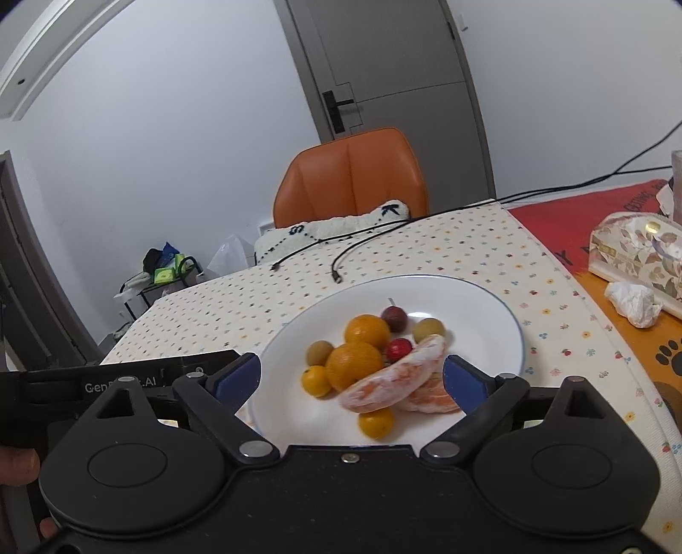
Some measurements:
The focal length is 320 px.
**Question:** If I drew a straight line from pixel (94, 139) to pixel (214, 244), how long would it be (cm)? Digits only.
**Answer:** 120.7

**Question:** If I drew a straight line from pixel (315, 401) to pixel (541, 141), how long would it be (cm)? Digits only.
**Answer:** 121.4

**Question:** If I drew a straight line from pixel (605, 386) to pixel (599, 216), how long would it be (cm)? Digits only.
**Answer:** 32.7

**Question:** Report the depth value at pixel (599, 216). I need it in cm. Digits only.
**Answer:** 36.0

